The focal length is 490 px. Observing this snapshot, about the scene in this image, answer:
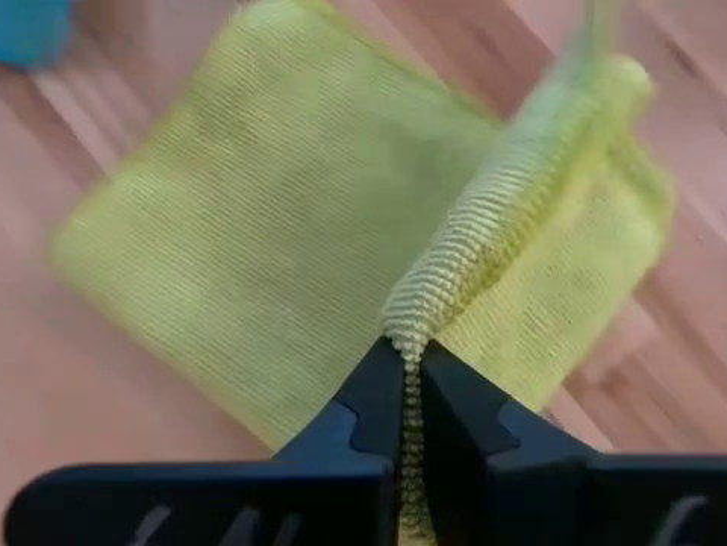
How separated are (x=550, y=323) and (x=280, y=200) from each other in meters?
0.111

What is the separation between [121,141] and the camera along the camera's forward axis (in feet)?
0.663

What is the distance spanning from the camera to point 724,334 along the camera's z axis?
18.7 centimetres

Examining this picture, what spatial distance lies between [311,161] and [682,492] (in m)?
0.178

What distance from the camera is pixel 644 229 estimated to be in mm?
185

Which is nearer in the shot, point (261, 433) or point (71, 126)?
point (261, 433)

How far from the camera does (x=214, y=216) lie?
0.637ft

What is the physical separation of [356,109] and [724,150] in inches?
5.93

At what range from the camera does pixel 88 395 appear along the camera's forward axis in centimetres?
18.5

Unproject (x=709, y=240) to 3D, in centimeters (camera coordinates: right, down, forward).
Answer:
(13.7, -1.3, 19.3)

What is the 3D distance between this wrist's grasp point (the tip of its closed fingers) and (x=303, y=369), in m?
0.081

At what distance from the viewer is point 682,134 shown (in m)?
0.200

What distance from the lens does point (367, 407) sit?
0.236ft

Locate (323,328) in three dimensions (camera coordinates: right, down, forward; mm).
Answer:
(-15, 21, 186)

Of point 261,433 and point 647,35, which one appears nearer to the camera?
point 261,433

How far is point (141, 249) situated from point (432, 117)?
127mm

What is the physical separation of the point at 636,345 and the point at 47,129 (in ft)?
0.827

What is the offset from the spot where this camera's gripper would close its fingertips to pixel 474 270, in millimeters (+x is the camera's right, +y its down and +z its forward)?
(16, -19, 7)

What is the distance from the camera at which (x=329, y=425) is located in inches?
2.61

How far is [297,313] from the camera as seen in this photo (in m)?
0.187

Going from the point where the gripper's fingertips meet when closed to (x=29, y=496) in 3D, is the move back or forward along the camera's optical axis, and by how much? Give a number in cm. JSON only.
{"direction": "back", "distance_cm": 7.4}

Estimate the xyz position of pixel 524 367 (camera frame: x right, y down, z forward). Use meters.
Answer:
(0.056, 0.033, 0.170)

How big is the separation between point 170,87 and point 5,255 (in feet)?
0.312

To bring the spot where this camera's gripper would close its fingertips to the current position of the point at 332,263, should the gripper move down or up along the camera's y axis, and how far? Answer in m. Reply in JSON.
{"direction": "up", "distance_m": 0.023}
